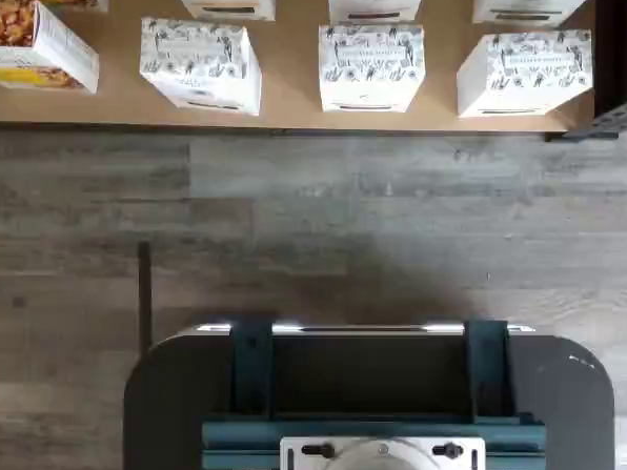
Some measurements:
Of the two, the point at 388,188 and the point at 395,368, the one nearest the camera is the point at 395,368.
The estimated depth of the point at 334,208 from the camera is 99.2 cm.
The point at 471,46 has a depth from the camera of 91.3 cm.
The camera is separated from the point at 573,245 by 97.9 cm.
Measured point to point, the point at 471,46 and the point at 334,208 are 31.0 cm apart.
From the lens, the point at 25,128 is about 101.1 cm away.
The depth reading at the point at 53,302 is 100.5 cm.
